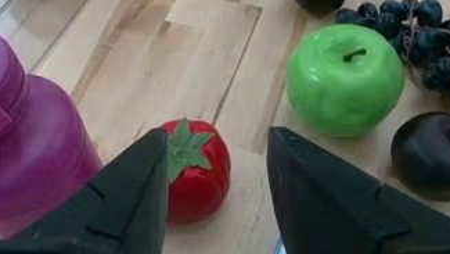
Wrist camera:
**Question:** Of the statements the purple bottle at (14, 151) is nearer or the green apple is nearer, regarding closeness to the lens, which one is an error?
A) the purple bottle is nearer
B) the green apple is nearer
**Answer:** B

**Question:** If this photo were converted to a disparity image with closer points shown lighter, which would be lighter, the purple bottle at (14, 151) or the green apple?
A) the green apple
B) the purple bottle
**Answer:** B

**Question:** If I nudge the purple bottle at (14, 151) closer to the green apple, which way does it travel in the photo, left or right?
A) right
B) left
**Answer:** A

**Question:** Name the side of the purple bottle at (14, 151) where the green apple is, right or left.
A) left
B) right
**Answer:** B

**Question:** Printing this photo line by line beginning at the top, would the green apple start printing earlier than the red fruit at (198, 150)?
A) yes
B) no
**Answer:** A

